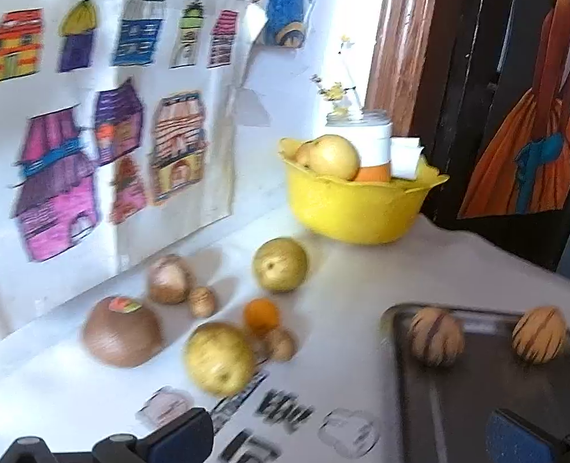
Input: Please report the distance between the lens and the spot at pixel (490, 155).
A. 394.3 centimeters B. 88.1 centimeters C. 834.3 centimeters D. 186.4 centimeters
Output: B
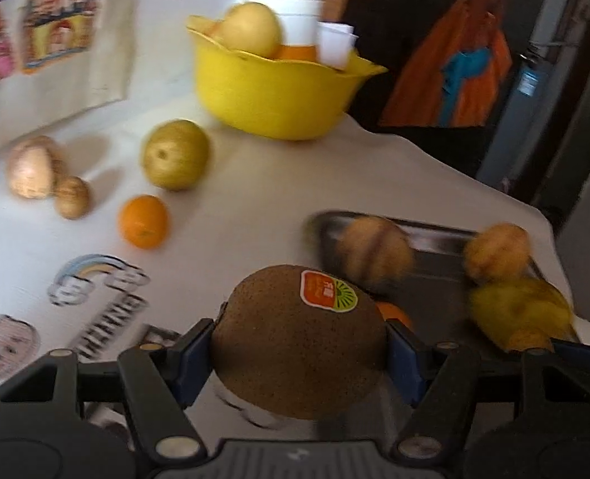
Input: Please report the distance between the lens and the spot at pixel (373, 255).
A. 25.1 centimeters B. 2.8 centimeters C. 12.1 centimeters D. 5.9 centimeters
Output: A
